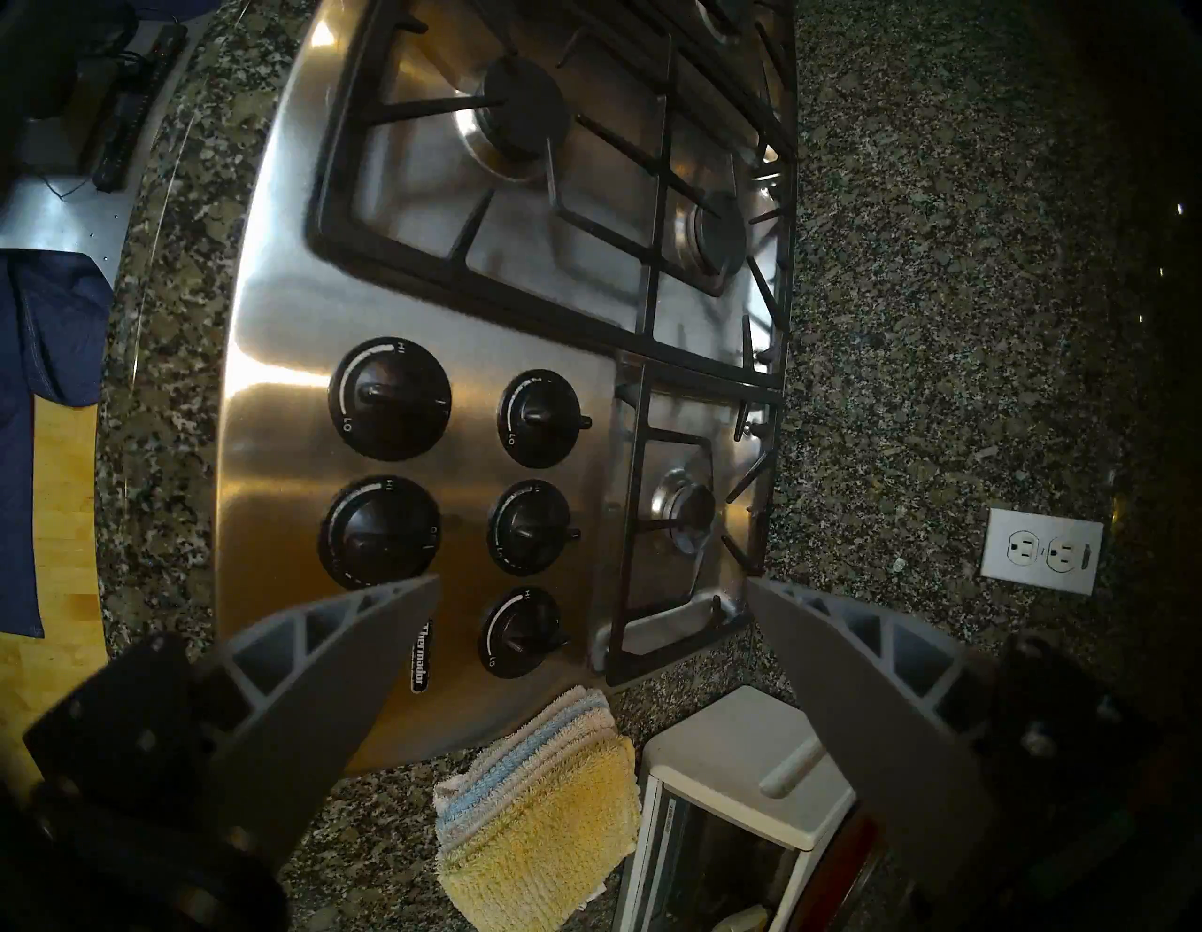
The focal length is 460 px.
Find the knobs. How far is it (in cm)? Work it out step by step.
Pixel: (530, 531)
Endpoints: (494, 561), (562, 493)
Apparent size = √((562 − 494)² + (561 − 493)²) = 96 px
Real size ≈ 6.7 cm
Depth = focal length × real size ÷ apparent size = 460 × 6.7 ÷ 96 = 32.1 cm
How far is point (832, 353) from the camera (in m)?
0.532
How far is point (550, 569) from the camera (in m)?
0.334
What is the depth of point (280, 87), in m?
0.191
